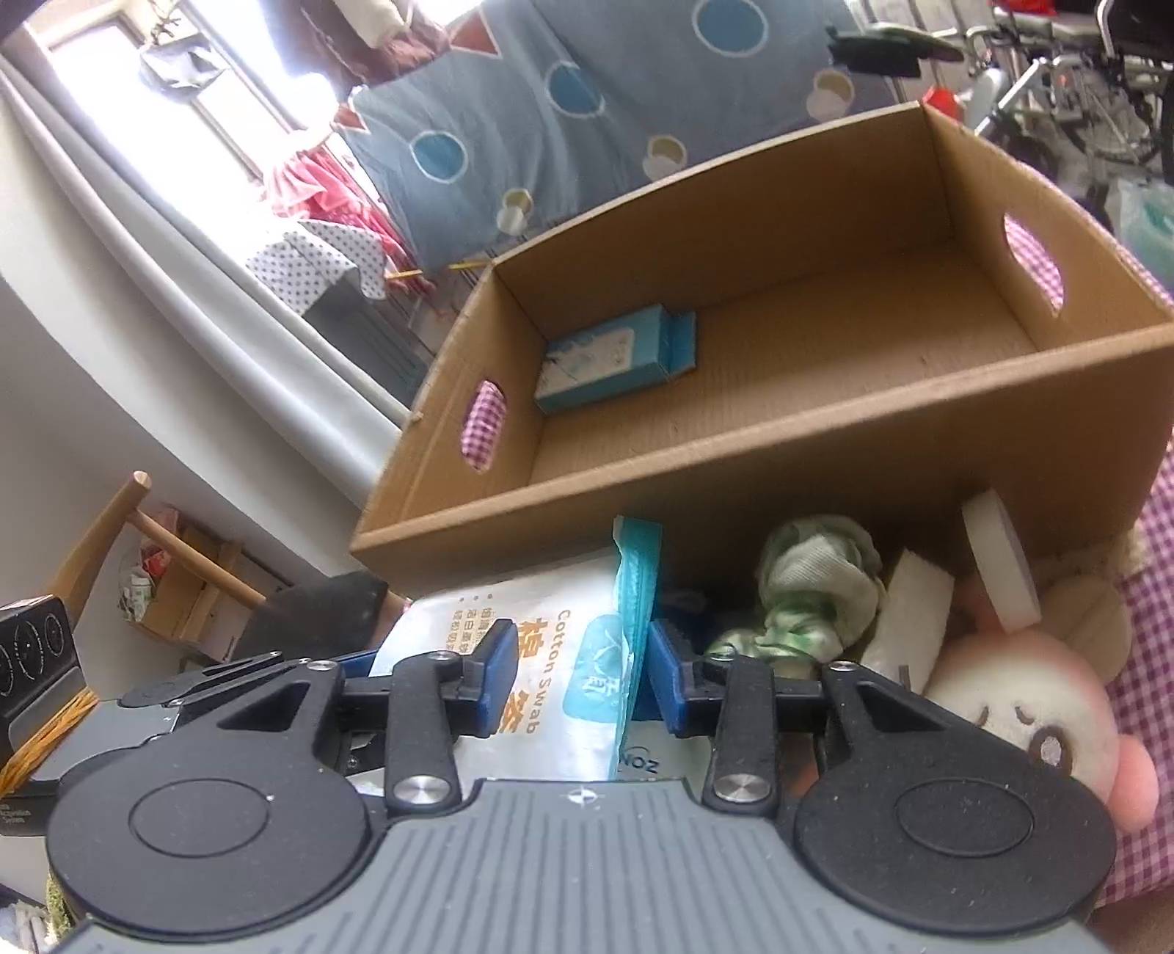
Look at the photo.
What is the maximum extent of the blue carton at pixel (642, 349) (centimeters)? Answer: 12.7
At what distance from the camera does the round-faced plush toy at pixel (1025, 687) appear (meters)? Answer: 0.109
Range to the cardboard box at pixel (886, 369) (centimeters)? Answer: 28.3
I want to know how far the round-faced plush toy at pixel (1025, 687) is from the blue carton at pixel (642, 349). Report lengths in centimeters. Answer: 33.1
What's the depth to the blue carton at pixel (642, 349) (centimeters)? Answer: 38.7
